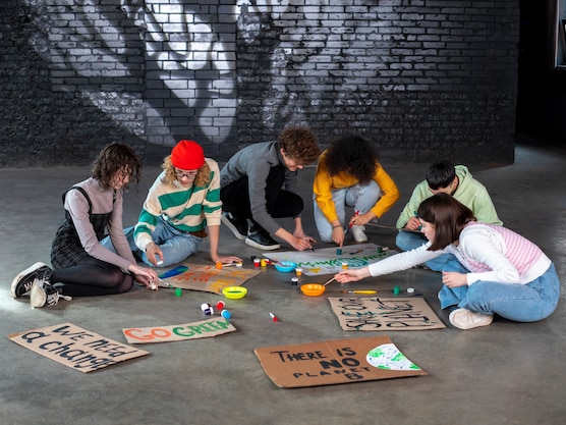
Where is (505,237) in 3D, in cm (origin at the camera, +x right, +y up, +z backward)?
(100, -11, -368)

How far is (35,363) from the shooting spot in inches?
130

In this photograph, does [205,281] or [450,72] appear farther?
[450,72]

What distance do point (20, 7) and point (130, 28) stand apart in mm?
1077

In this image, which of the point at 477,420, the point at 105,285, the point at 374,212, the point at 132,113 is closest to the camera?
the point at 477,420

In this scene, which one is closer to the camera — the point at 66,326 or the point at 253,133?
the point at 66,326

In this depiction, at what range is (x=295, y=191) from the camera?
217 inches

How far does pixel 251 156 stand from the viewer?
5.15m

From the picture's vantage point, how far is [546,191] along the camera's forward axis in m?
7.30

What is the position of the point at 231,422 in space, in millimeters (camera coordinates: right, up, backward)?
(-174, -711, -2794)

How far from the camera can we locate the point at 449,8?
8415 millimetres

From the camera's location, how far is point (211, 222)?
4.77 metres

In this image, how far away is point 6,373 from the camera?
3.21m

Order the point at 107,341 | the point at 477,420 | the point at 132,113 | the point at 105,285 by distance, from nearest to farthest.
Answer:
the point at 477,420
the point at 107,341
the point at 105,285
the point at 132,113

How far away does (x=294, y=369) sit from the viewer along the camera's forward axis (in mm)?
3197

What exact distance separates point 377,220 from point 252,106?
2.84 m

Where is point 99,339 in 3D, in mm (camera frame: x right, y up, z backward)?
(-788, -546, -3542)

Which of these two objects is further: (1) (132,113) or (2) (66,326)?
(1) (132,113)

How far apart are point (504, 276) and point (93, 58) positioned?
5787 millimetres

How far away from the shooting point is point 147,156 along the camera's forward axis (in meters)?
8.52

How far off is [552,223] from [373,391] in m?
3.44

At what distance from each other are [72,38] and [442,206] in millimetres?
5642

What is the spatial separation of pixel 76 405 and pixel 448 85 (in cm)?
649
